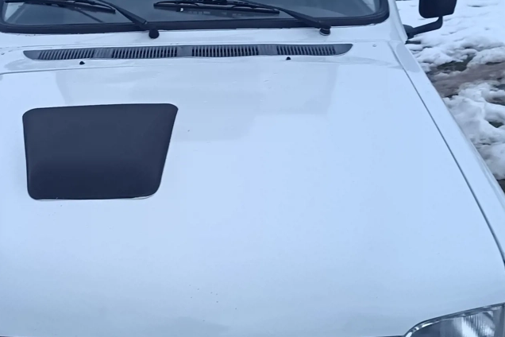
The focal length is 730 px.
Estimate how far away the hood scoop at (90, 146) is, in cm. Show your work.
Edge pixels: (25, 152), (168, 148)
Real size ≈ 35.3 cm
Size in pixels = √((168 - 25)² + (152 - 148)²) = 143 px
Distance from the camera = focal length · real size / size in pixels = 730 · 35.3 / 143 = 180.2 cm
